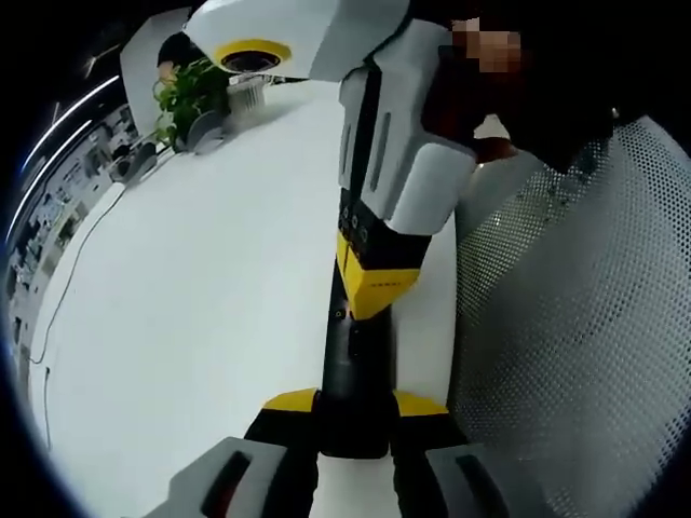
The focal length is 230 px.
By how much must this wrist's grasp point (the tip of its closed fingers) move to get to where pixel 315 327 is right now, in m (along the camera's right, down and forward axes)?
(-0.024, -0.016, 0.023)

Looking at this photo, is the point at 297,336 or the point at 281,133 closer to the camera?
the point at 297,336

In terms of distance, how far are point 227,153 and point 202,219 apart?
203 mm

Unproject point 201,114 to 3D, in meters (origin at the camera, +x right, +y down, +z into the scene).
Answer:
(-0.317, -0.329, 0.294)

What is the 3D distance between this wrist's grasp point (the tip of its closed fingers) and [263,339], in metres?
0.063

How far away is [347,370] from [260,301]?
3.45 inches

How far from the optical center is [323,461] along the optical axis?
98 millimetres

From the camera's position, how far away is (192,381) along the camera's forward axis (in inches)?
4.78

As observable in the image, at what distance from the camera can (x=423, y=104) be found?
42 mm

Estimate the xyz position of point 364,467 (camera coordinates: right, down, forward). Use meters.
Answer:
(0.005, 0.109, 0.096)

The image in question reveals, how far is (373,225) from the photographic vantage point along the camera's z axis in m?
0.071

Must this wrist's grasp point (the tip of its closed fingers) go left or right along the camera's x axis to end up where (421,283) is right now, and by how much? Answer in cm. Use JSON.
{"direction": "right", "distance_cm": 5.1}

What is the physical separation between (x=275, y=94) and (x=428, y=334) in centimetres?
106.1

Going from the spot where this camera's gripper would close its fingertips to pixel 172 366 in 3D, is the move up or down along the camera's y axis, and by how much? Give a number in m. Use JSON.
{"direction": "down", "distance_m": 0.021}

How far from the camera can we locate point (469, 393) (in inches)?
4.82

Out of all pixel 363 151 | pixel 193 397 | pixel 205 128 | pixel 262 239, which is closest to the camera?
pixel 363 151

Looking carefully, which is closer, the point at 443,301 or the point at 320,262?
the point at 443,301

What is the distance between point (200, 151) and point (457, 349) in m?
0.576

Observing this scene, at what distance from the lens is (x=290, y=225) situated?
20.4 centimetres

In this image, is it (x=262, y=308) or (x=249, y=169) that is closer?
(x=262, y=308)

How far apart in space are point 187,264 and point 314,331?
15.3cm

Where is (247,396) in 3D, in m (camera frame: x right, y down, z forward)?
(-0.070, 0.077, 0.120)

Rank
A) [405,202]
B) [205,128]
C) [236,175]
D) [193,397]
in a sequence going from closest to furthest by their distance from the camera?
[405,202]
[193,397]
[236,175]
[205,128]

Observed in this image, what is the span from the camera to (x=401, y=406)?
8.6 cm

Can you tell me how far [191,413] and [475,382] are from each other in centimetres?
19.8

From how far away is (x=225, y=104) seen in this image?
0.345 m

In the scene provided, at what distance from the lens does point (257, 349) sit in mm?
139
